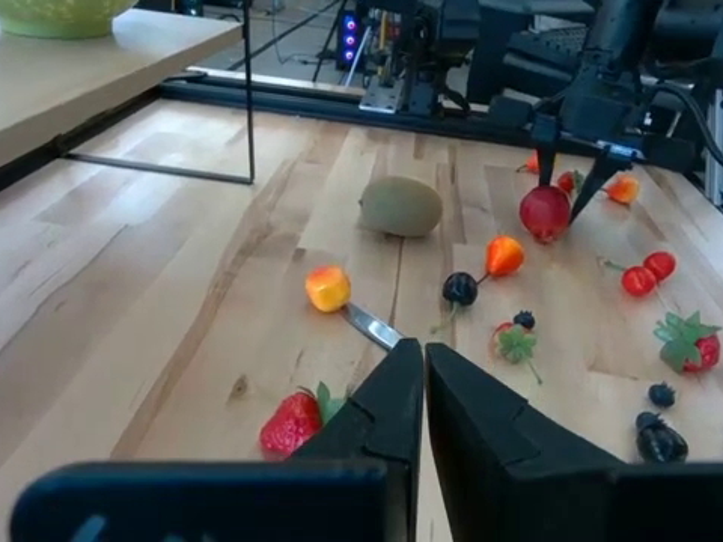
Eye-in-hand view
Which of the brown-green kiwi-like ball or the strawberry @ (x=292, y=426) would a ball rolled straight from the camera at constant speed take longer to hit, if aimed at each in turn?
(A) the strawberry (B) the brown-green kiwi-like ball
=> B
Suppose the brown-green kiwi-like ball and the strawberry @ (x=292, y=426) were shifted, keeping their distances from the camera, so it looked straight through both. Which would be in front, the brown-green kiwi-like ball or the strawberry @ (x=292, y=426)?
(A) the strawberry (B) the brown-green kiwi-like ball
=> A
